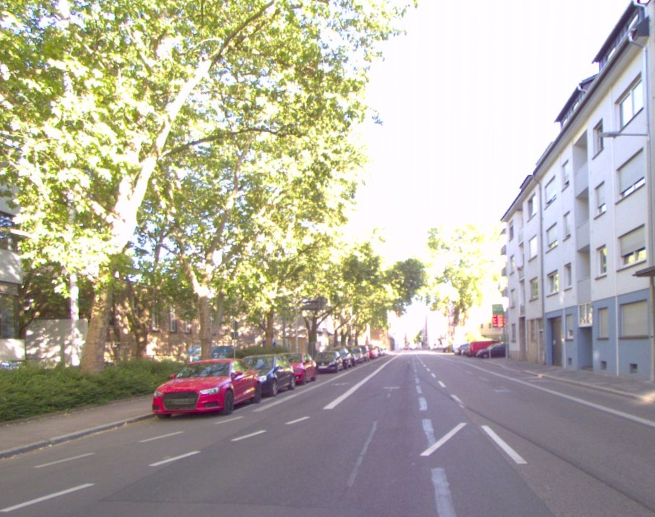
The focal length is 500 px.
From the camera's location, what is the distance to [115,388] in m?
15.4

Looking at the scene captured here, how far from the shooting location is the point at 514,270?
4156cm

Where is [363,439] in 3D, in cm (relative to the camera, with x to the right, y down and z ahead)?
(70, 327, 870)

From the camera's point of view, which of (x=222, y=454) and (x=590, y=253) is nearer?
(x=222, y=454)

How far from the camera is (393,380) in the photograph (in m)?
22.8

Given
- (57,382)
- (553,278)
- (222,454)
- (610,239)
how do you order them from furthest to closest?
(553,278), (610,239), (57,382), (222,454)

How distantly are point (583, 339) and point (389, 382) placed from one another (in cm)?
1076

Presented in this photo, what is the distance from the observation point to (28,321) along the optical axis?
133 ft

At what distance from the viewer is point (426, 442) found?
26.3 feet

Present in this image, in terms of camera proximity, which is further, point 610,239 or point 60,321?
point 60,321

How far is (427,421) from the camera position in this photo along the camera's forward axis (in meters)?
10.3

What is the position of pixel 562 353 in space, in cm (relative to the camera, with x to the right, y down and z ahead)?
(1407, 556, 2758)

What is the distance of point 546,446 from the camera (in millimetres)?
7270

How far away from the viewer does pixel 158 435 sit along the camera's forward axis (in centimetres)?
1082

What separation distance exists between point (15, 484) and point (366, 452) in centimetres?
489

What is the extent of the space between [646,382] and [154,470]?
16752mm

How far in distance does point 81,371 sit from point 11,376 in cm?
231

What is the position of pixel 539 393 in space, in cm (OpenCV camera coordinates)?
(705, 440, 1517)

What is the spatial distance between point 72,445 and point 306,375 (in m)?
13.1

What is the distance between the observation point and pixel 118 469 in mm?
7662

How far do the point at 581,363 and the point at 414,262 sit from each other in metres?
24.0

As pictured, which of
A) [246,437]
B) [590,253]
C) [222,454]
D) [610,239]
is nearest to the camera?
[222,454]

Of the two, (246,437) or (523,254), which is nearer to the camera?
(246,437)
